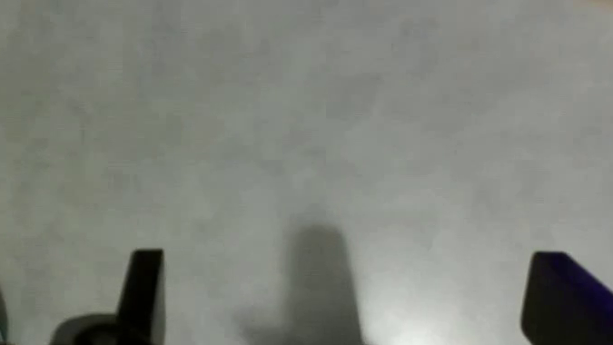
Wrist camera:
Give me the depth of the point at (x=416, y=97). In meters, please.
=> 0.543 meters.
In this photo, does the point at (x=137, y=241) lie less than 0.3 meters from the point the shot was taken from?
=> No.
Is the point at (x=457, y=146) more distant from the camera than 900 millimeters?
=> No.
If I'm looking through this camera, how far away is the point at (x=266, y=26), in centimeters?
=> 54.1 centimeters.
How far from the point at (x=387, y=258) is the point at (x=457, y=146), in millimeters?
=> 105 millimeters.
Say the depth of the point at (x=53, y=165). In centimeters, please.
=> 56.2 centimeters.
